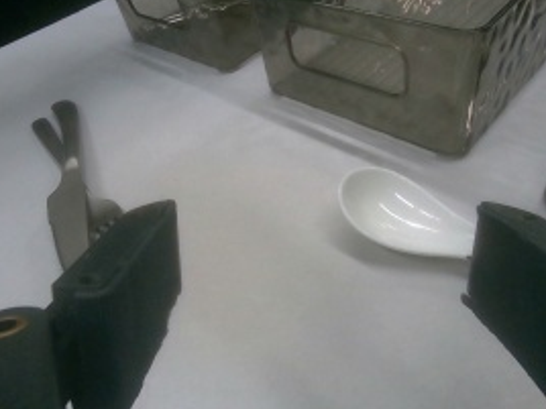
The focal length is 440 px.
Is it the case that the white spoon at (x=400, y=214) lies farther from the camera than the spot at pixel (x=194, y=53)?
nope
